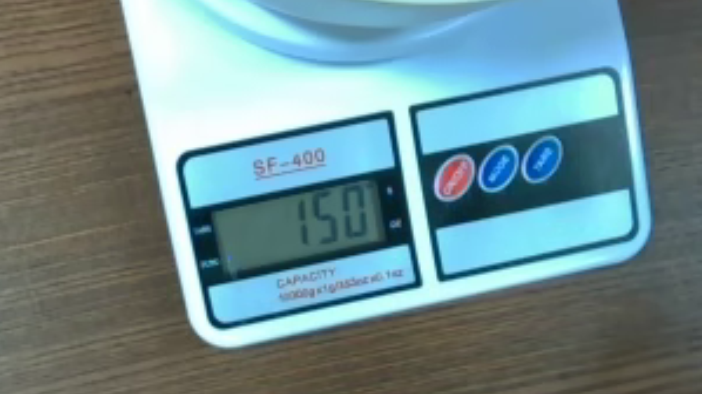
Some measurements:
For this image, determine the depth of pixel (416,104). In cm, please. 24.3
I want to know how far pixel (257,193) is from pixel (588,186). In cm, please. 10.6
Estimate the camera's range to pixel (588,186). In cm, please. 25.6
does the camera sit more than 50 cm from pixel (43,104) No
How far away does pixel (508,181) sit from the point where this was shot in cm? 25.0
How far is pixel (257,193) from me, looking through this camera in cm? 23.3
Checking: how far is pixel (508,181) from pixel (390,245) in cm? 4.2
From where this photo was taken, how far away is pixel (390,245) in cm? 24.2
